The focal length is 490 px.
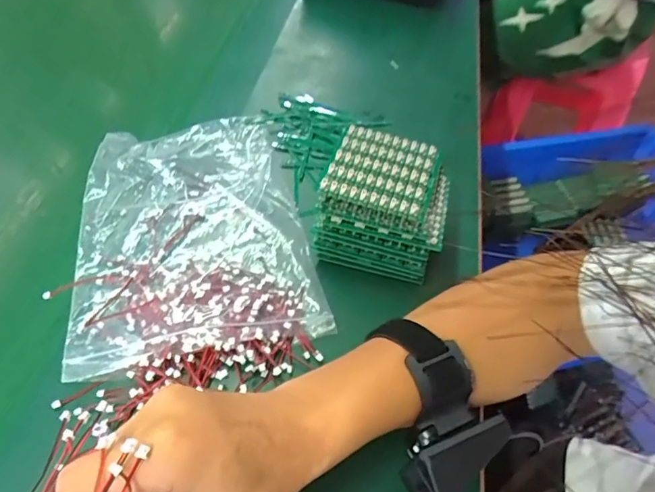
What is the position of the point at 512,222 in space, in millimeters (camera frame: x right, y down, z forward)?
(344, -43, 889)

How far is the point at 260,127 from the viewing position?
49.1 centimetres

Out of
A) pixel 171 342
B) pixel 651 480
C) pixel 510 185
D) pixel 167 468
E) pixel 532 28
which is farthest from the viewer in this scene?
pixel 532 28

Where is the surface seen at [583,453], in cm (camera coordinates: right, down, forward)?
(25.3, 20.6, 46.3)

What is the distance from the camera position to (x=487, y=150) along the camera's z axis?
87.1 cm

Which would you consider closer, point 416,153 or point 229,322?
point 229,322

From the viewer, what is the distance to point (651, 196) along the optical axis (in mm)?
944

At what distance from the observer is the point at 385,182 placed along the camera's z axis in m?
0.364

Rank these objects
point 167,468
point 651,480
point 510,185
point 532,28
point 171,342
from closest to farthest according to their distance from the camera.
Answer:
point 167,468 → point 171,342 → point 651,480 → point 510,185 → point 532,28

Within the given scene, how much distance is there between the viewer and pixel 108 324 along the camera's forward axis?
352 millimetres

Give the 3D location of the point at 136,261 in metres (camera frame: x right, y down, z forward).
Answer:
(-0.146, 0.012, 0.386)

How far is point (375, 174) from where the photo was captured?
0.370 meters

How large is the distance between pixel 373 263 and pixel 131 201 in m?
0.210

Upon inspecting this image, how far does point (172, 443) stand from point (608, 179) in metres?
0.991

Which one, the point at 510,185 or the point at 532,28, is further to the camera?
the point at 532,28

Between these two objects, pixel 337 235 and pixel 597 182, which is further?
pixel 597 182

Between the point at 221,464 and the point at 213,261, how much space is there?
201 mm

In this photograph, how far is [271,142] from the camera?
0.486 m

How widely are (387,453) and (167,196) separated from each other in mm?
274

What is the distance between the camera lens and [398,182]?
1.204 ft

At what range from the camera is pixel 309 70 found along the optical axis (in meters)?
0.573

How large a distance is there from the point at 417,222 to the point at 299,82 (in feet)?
0.920

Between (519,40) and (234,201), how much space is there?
98.7 centimetres
